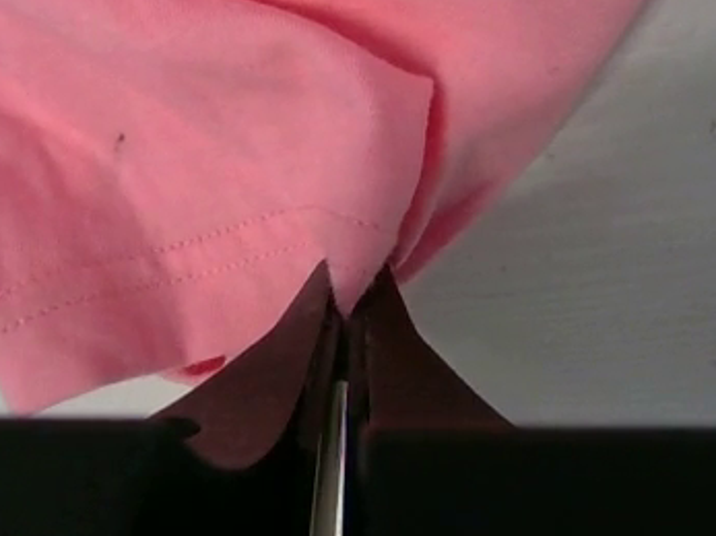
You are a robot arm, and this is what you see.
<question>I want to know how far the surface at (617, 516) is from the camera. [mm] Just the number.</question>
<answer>32</answer>
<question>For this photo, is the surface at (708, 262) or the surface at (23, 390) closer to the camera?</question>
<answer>surface at (708, 262)</answer>
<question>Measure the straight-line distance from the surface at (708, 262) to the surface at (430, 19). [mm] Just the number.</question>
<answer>62</answer>
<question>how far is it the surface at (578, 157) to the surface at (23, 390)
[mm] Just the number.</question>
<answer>110</answer>
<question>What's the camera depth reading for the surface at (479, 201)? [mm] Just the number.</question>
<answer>141</answer>
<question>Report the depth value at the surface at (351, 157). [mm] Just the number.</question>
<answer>136</answer>
